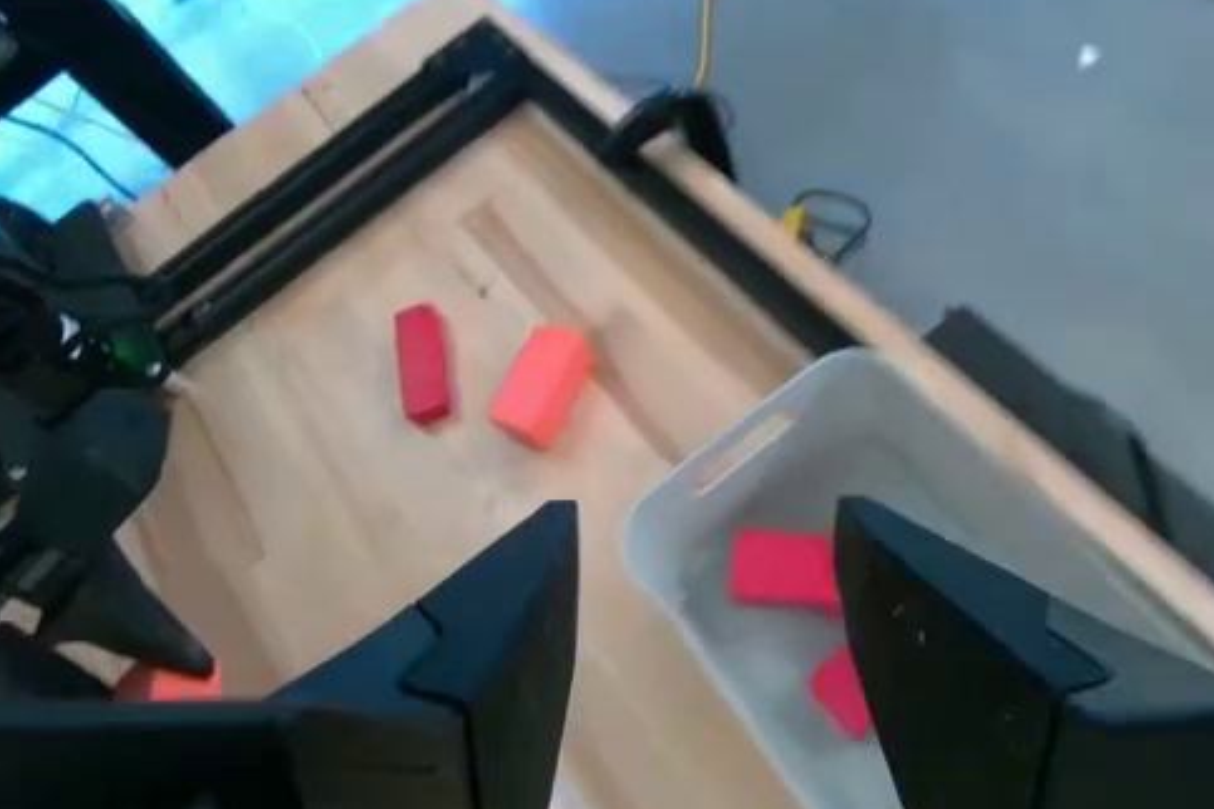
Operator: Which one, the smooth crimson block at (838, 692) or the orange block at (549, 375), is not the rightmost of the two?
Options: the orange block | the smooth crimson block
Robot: the orange block
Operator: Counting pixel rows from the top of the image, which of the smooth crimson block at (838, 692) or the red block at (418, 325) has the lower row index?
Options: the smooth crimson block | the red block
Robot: the red block
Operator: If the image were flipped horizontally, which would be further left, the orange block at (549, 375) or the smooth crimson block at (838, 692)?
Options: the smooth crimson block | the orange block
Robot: the smooth crimson block
